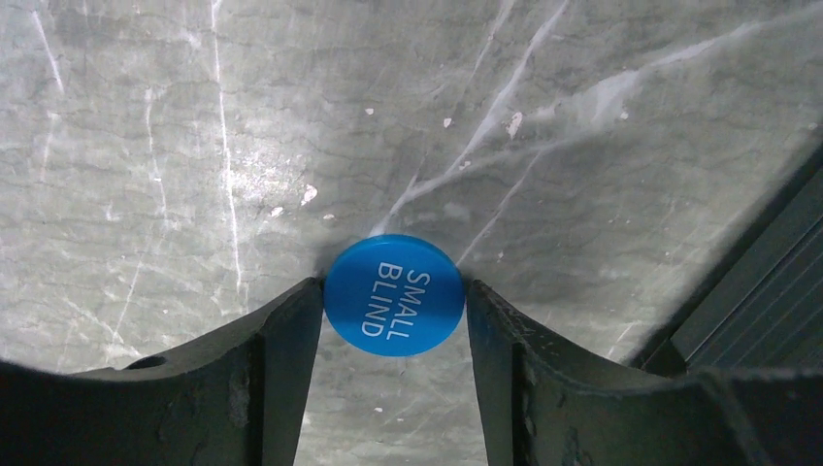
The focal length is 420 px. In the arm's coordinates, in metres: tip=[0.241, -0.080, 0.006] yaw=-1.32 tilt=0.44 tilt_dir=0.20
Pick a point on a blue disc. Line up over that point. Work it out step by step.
Blue disc: at (392, 288)
Where the gripper would land: (393, 284)
Error right in the image ≈ 0.000 m
Error up in the image ≈ 0.001 m
Image right, in the arm's axes = (cos(yaw), sin(yaw)) = (cos(-1.32), sin(-1.32)) = (0.248, -0.969)
Image up, in the arm's axes = (-sin(yaw), cos(yaw)) = (0.969, 0.248)
Move = error right × image right + error up × image up = 0.000 × (0.248, -0.969) + 0.001 × (0.969, 0.248) = (0.001, 0.000) m
Target = tip + move = (0.241, -0.080) + (0.001, 0.000) = (0.242, -0.080) m
Length of the move = √(0.001² + 0.000²) = 0.001 m
Lined up to begin with (within 0.02 m)? 0.001 < 0.02, so yes
